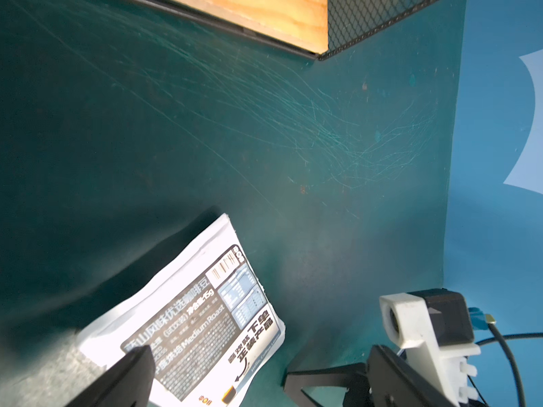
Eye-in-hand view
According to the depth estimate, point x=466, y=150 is 472 millimeters from the camera.
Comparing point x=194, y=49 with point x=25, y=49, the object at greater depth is point x=194, y=49.
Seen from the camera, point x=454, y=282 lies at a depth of 529 millimeters.
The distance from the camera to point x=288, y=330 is 199 millimeters.
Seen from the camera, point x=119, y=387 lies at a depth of 67 millimeters.
